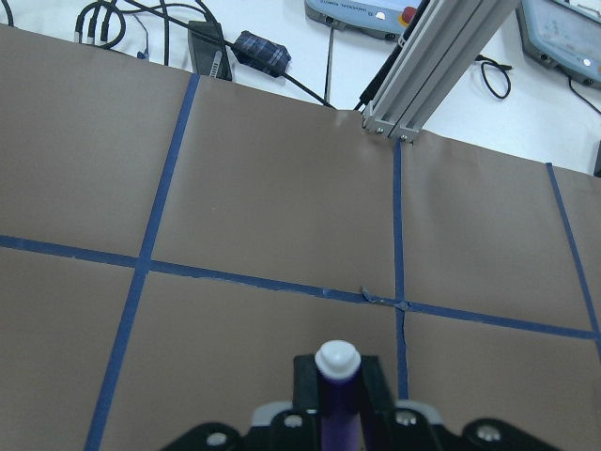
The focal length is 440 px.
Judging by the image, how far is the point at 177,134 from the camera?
0.451 m

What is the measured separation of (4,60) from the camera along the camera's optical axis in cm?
43.4

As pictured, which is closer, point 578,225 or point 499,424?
point 499,424

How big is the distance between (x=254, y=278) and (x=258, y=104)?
212 mm

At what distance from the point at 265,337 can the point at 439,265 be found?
20.6 cm

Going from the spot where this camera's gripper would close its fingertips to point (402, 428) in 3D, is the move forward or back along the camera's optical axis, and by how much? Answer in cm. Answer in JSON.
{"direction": "back", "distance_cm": 5.2}

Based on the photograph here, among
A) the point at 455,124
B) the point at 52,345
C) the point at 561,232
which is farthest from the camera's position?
the point at 455,124

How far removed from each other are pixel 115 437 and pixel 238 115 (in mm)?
331

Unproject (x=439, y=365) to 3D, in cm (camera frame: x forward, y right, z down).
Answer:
(41.2, 12.9, 13.0)

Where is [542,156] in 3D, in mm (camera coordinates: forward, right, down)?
(719, 395, -117)

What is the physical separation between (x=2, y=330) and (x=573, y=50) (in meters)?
1.009

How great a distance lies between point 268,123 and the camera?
491mm

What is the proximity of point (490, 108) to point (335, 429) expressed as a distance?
74.8 cm

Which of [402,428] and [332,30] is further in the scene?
[332,30]

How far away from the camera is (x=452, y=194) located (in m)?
0.520

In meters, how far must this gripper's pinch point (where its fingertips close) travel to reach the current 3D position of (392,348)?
0.263

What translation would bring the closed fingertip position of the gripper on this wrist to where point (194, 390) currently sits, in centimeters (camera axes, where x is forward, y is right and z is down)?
(18.3, -9.8, 7.1)

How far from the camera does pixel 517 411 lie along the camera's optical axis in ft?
1.355

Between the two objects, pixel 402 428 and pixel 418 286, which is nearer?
pixel 402 428

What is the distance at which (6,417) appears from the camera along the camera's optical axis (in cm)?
30.1

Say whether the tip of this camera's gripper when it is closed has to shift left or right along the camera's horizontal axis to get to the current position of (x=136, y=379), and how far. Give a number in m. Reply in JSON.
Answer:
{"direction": "left", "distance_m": 0.141}

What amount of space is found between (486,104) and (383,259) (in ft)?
1.458

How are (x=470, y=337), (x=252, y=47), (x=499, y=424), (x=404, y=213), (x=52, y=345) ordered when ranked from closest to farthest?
(x=499, y=424)
(x=52, y=345)
(x=470, y=337)
(x=404, y=213)
(x=252, y=47)

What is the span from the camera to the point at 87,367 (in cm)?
33.0

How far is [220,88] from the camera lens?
0.495 m

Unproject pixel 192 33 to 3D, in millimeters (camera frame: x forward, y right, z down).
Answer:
(592, -151, -264)

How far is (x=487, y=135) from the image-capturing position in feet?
2.313
